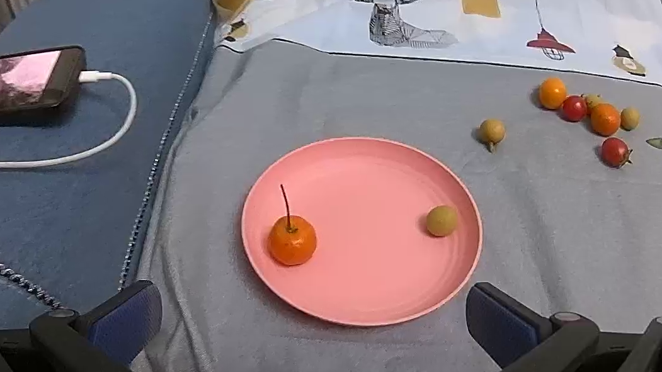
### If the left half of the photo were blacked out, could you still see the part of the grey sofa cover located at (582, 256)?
yes

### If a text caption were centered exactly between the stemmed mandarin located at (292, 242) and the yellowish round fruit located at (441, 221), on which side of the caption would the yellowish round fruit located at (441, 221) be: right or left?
right

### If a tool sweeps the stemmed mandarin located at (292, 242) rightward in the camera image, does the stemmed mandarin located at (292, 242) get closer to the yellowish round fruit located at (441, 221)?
yes

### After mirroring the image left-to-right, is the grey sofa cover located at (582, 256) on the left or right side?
left

